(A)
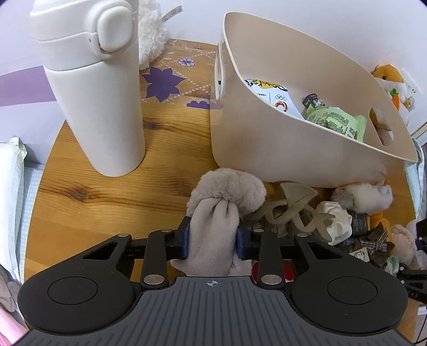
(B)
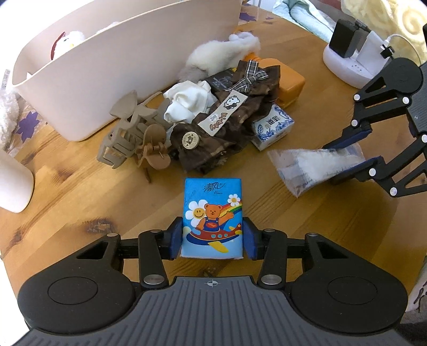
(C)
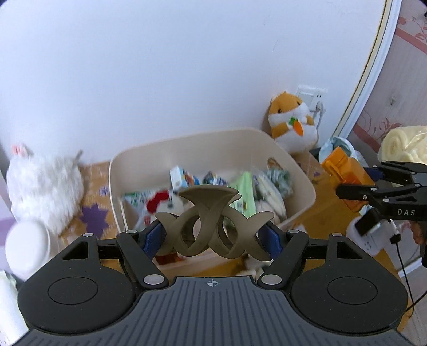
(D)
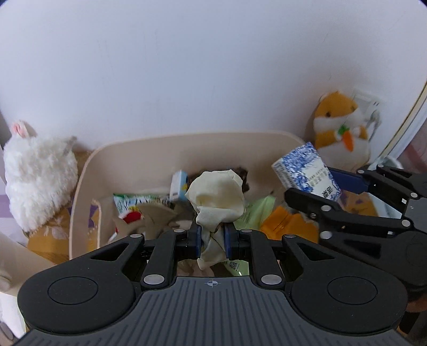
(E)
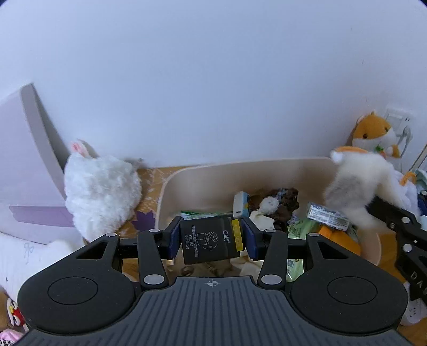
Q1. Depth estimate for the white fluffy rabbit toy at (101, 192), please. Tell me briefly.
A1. Looks like 27.0 centimetres.

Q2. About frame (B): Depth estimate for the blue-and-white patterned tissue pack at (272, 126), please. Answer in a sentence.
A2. The blue-and-white patterned tissue pack at (272, 126) sits about 19.4 centimetres away.

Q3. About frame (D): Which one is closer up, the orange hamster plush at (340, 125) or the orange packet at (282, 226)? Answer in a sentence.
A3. The orange packet sits closer.

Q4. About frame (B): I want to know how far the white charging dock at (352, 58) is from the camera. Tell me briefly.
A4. Roughly 27.6 centimetres from the viewpoint.

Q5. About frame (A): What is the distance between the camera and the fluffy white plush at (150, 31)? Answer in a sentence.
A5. It's roughly 21.5 centimetres from the lens.

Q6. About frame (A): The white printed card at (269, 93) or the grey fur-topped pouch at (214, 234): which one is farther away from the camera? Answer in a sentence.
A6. I'd go with the white printed card.

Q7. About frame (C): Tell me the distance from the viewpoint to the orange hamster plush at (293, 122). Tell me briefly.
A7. Looks like 47.2 centimetres.

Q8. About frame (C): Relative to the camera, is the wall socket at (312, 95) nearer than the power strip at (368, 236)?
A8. no

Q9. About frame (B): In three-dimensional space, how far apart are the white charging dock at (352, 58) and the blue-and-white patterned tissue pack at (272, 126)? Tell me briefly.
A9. 28.9 centimetres

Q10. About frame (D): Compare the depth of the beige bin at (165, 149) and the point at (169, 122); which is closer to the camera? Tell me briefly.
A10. The beige bin at (165, 149), by the look of it.

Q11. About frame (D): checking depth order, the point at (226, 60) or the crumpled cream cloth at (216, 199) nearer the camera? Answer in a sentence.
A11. It looks like the crumpled cream cloth at (216, 199) is nearer.

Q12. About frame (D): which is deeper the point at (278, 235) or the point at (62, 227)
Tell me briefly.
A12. The point at (62, 227).

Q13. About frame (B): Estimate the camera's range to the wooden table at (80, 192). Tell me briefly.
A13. Depth: 18.3 centimetres.

